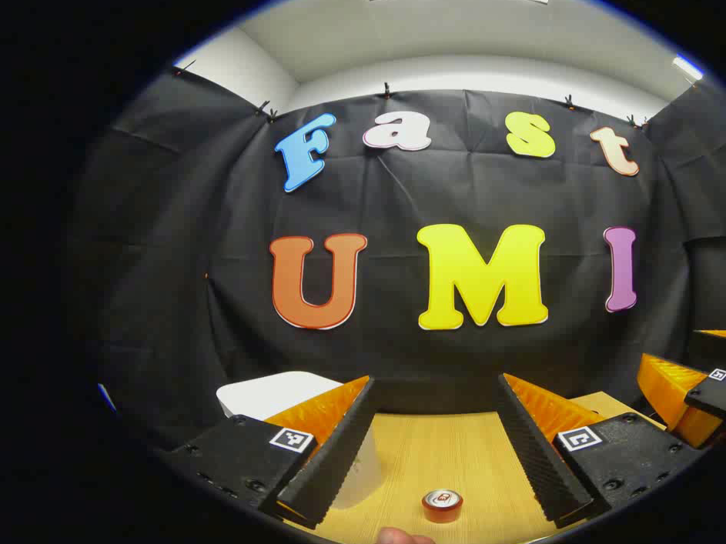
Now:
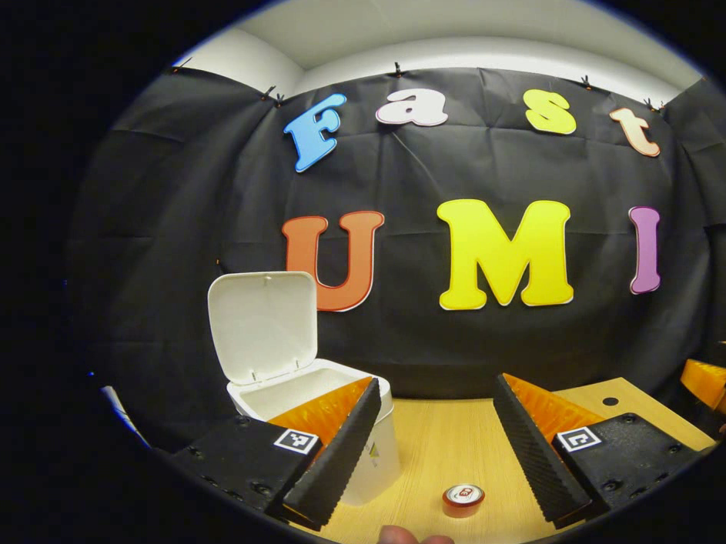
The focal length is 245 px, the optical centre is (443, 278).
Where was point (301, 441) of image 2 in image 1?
on the gripper
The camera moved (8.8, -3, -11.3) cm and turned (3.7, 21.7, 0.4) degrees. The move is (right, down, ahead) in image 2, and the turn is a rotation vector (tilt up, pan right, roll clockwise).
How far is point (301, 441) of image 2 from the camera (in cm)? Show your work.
In image 1: it moves with the camera, so can't triangulate
Depth ≈ 5.9 cm
